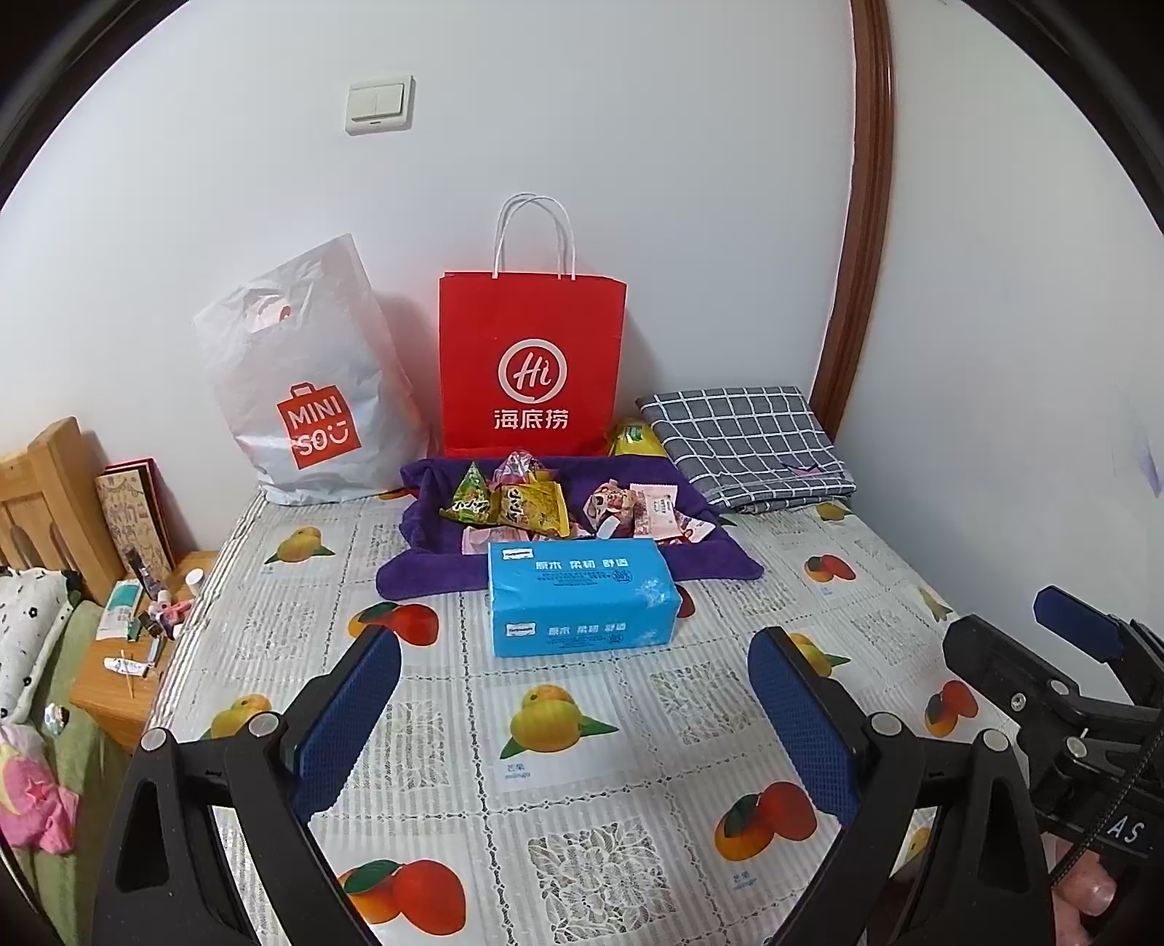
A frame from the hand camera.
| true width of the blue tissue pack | 9.7 centimeters. |
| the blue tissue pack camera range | 34.2 centimeters. |
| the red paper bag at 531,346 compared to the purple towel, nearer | The purple towel. |
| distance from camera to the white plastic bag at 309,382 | 42.7 centimeters. |
